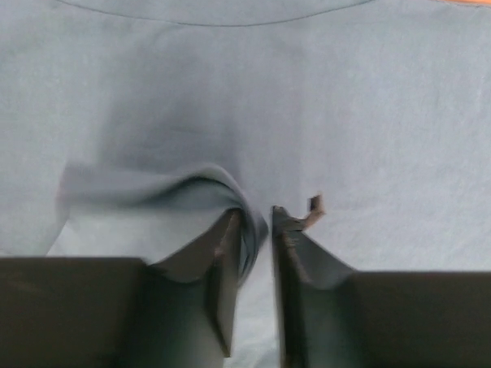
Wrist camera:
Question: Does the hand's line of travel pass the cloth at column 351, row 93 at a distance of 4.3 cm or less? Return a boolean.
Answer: False

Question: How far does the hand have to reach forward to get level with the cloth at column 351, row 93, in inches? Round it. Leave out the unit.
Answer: 3

